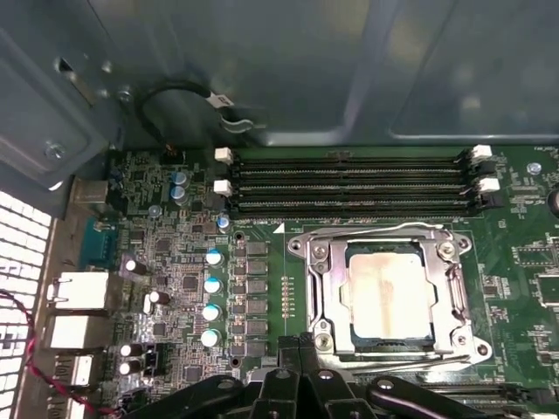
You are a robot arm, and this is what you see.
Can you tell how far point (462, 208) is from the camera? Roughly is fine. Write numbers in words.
eight inches
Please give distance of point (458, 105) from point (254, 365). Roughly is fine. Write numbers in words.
seven inches
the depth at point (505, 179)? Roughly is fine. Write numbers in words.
eight inches
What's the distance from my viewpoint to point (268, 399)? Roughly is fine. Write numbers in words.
four inches
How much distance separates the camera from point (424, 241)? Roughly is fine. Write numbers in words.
seven inches
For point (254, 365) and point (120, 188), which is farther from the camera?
point (120, 188)
